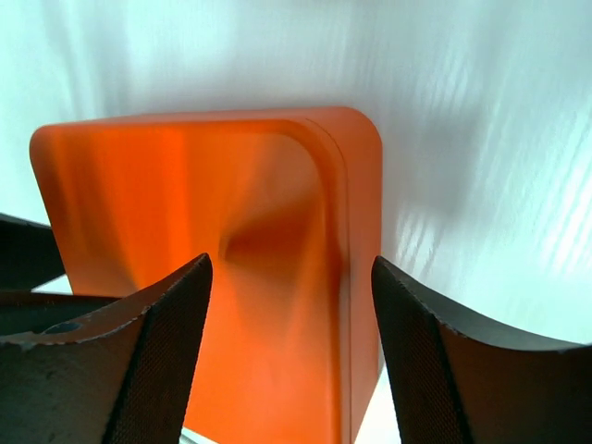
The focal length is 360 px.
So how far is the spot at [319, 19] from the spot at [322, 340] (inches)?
5.6
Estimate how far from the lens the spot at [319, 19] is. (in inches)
6.6
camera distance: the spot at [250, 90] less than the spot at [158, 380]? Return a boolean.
False
